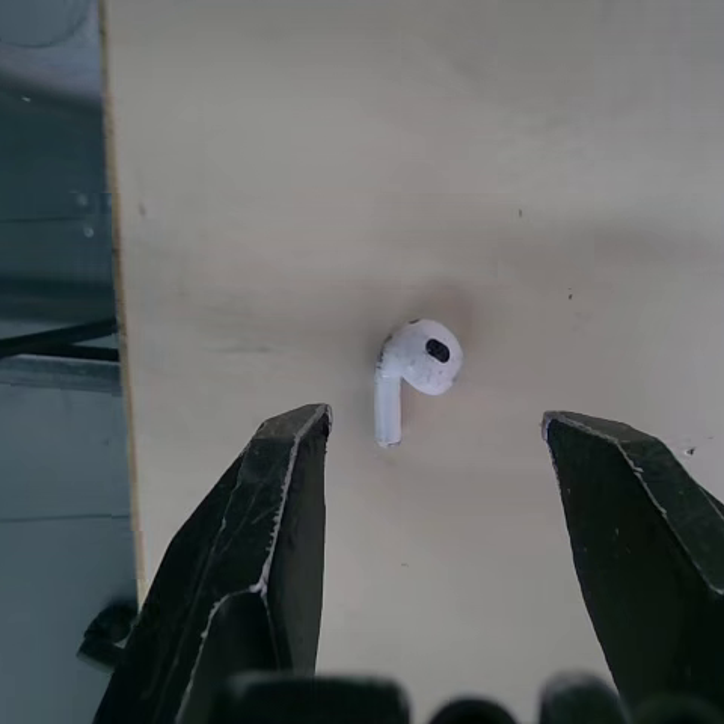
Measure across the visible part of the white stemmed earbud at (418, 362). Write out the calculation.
Actual span: about 2.3 cm
Edge pixels: (375, 410), (449, 330)
Span in pixels = sqrt((449 - 375)^2 + (410 - 330)^2) = 109 px
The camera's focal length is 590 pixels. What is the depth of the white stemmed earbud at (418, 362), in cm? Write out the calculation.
Distance = focal length * actual span / span in pixels = 590 * 2.3 / 109 = 12.4 cm
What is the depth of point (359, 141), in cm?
11.1
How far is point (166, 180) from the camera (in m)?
0.112
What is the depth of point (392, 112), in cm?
10.9
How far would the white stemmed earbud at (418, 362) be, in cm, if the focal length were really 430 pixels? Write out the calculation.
Distance = focal length * actual span / span in pixels = 430 * 2.3 / 109 = 9.1 cm
